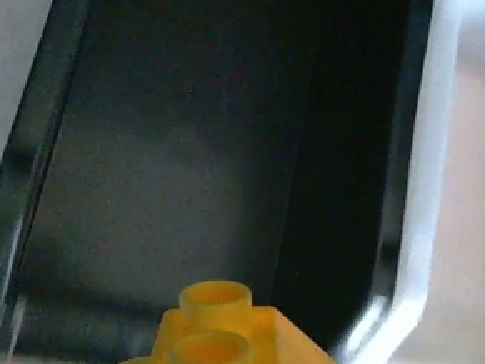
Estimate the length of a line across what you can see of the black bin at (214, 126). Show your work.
Physical size: about 11.7 cm
Edges: (33, 62), (405, 175)
Size in pixels = sqrt((405 - 33)^2 + (175 - 62)^2) = 389 px
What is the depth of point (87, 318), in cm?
20.1
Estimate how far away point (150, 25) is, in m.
0.268
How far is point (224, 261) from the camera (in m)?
0.262
